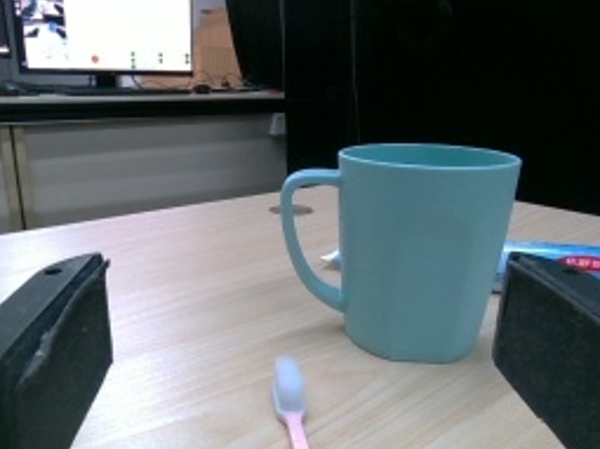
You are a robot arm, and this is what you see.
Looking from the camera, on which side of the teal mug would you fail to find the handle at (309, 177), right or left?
right
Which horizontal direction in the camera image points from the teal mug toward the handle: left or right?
left
